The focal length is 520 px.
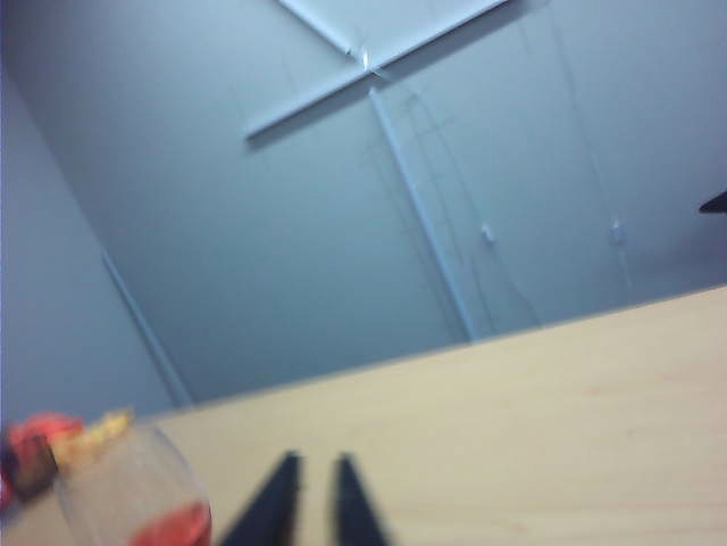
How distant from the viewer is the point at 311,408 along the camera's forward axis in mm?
806

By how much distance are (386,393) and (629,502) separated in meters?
0.40

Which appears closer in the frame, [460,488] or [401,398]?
[460,488]

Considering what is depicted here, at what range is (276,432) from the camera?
2.509 feet

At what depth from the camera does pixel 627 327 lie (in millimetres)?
703

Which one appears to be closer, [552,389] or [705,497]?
[705,497]

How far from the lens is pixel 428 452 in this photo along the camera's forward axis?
0.57 metres

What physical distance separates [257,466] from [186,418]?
0.35 metres

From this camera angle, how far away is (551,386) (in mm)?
620

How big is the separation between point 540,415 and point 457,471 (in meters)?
0.12

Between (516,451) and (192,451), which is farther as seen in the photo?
(192,451)

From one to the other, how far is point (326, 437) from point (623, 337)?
41.2 centimetres

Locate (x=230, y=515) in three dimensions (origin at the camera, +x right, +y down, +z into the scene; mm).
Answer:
(-158, 276, 587)

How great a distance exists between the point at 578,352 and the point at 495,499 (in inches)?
11.39

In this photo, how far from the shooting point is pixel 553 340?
0.74m

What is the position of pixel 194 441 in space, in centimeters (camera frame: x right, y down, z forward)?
(-28.6, 27.8, 84.8)

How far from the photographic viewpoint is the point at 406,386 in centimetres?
76.2

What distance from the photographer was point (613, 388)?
568 millimetres

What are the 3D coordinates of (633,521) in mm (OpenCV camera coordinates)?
(196, 186, 386)

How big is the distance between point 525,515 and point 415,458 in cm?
16.1

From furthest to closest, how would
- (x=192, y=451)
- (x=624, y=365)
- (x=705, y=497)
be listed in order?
(x=192, y=451) → (x=624, y=365) → (x=705, y=497)

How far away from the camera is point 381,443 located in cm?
62.7

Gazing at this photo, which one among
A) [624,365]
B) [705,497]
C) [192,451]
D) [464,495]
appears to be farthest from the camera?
[192,451]
